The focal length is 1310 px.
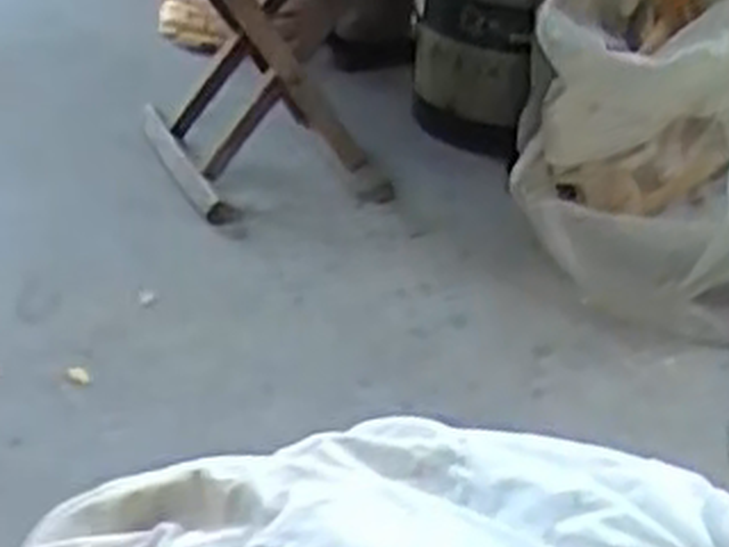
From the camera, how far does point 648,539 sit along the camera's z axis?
82.5 centimetres

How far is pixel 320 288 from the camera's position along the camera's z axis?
1.508 m

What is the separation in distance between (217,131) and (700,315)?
2.249ft

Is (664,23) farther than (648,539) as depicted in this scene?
Yes

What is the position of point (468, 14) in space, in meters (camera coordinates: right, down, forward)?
(0.149, -0.371, 1.870)

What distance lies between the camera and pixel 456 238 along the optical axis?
5.453 feet

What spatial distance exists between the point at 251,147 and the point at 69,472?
63.4cm

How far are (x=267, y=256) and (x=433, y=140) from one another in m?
0.453

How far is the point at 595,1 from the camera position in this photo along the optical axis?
6.019 feet

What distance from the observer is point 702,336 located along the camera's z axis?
5.049ft

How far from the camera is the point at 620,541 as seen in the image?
32.64 inches

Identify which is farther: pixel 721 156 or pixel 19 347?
pixel 721 156

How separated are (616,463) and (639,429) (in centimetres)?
44.3

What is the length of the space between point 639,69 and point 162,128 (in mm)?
624

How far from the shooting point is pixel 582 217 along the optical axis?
1591 mm

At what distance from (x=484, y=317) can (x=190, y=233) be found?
36.5 cm

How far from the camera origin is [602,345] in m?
1.506

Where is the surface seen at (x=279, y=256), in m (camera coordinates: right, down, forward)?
(-0.101, -0.020, 1.545)

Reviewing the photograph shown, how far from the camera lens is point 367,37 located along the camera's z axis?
1.994m

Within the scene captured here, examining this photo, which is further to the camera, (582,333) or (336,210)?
(336,210)

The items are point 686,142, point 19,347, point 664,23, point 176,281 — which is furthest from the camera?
point 664,23

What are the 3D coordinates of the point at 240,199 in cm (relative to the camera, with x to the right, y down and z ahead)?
(-15.8, -9.4, 166.6)

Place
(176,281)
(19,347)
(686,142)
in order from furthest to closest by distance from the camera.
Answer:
(686,142)
(176,281)
(19,347)
